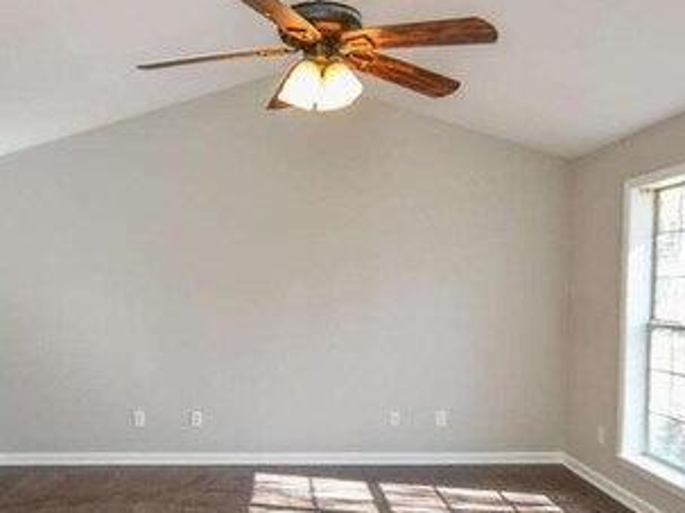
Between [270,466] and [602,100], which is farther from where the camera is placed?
[270,466]

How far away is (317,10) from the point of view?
78.5 inches

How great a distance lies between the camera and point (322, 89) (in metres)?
2.23

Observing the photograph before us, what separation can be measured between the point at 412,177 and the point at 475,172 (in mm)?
510

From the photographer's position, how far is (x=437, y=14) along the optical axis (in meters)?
3.17

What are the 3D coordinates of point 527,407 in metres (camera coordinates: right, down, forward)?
(1.48, 1.23, 4.89)

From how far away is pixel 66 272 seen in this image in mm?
4693

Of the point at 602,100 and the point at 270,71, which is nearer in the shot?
the point at 602,100

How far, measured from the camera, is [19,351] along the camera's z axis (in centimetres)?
465

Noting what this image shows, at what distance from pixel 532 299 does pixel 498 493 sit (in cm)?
157

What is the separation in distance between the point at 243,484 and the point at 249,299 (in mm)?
1394

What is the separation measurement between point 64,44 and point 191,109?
62.5 inches

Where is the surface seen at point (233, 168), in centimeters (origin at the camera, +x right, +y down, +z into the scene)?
(-86, -68, 482)

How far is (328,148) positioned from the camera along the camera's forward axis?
487cm

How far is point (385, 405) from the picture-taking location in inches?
189

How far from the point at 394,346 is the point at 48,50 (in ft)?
10.2

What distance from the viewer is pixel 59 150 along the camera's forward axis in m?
4.74

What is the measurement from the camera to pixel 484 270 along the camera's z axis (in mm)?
4916

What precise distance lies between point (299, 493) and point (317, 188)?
229 centimetres

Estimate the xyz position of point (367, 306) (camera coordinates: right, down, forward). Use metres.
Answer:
(0.19, 0.41, 4.84)

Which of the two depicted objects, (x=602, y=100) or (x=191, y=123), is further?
(x=191, y=123)
